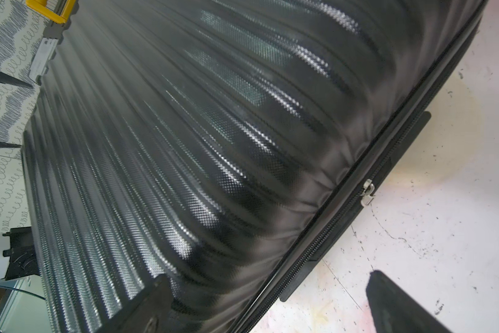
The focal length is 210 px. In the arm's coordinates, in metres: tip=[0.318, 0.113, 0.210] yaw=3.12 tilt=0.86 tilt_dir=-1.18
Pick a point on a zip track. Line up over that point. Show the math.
Zip track: pixel (318, 239)
Spot straight below the gripper: (331, 256)
Offset right in the image ≈ 0.010 m, after correcting for the viewing angle (in raw pixels, the point is left of the landing spot)
Offset up in the image ≈ 0.019 m
Image right, in the arm's axes = (cos(yaw), sin(yaw)) = (cos(3.12), sin(3.12)) = (-1.000, 0.022)
Image up, in the arm's axes = (-sin(yaw), cos(yaw)) = (-0.022, -1.000)
Move = offset right · image right + offset up · image up = 0.010 · (-1.000, 0.022) + 0.019 · (-0.022, -1.000) = (-0.010, -0.019) m
Target = tip + move = (0.318, 0.113) + (-0.010, -0.019) = (0.308, 0.094) m
Distance to move = √((-0.010)² + (-0.019)²) = 0.021 m
Already lined up (within 0.02 m)? 0.021 ≥ 0.02, so no
